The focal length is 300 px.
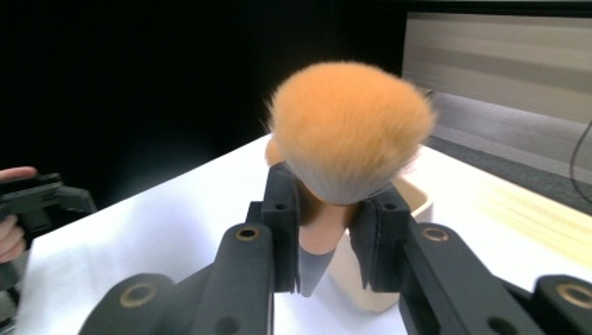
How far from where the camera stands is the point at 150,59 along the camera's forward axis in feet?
2.858

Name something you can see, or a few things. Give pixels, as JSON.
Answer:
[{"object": "bristles", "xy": [349, 131]}, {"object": "cup", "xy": [413, 203]}]

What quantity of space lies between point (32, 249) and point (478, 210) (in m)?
0.623

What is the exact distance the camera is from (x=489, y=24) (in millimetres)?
1192

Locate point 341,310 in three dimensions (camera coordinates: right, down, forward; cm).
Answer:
(4.4, 13.9, 29.1)

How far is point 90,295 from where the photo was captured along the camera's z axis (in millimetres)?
356

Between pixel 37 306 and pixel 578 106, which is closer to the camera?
pixel 37 306

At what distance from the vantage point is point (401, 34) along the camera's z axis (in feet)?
4.488

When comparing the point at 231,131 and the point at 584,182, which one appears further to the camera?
the point at 584,182

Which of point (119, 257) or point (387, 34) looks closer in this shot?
point (119, 257)

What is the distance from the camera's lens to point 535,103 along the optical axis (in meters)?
1.192

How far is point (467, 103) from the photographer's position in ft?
5.441

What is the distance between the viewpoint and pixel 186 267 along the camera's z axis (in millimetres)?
366

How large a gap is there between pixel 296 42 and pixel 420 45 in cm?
70.2

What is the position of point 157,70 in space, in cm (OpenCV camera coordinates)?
(-40.8, -28.5, 89.1)

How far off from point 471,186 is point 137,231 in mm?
474

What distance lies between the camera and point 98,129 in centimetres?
87.0

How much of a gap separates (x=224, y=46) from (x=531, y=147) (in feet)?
4.573
